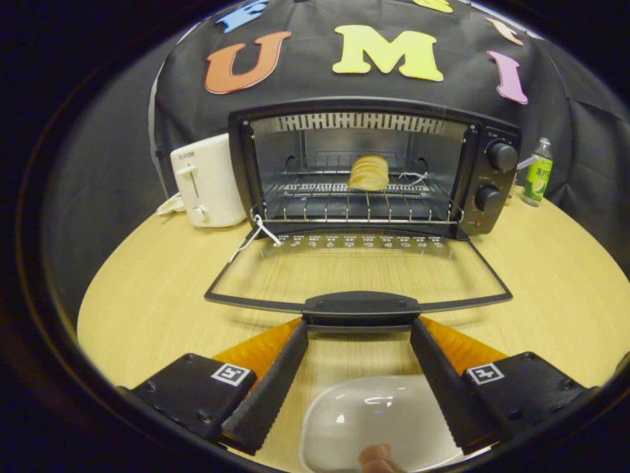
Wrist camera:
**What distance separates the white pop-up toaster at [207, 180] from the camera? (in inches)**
10.6 in

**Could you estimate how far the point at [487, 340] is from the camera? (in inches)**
4.6 in

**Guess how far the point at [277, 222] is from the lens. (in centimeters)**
27.3 cm

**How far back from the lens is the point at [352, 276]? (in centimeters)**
21.2 cm

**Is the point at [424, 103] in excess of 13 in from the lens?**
no

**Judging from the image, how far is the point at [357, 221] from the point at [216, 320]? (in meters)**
0.203 m

